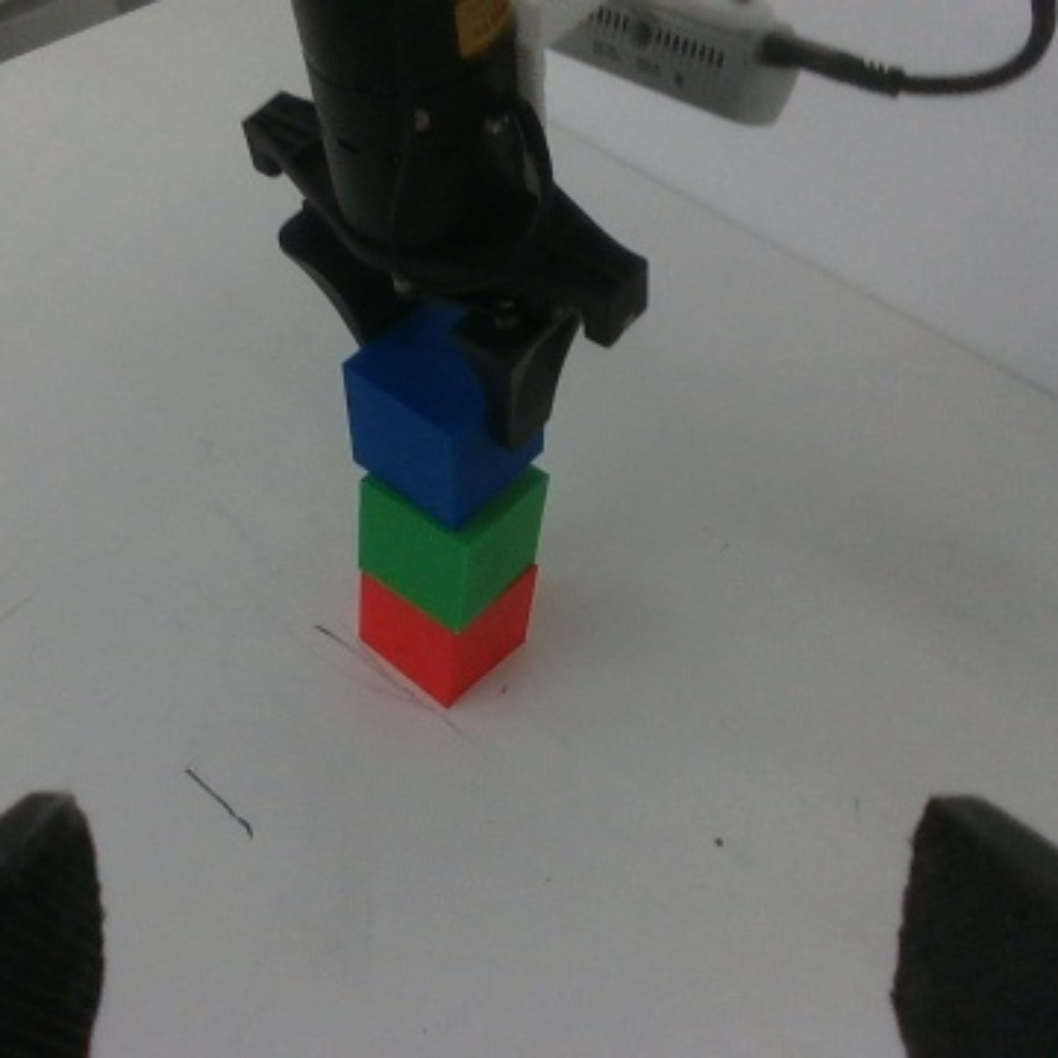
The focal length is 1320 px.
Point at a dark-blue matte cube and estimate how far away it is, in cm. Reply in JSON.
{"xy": [427, 451], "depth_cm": 43.1}
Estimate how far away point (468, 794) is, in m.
0.508
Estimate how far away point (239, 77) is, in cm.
84.4
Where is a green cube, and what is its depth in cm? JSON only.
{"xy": [448, 568], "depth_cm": 47.2}
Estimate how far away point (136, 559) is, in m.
0.574
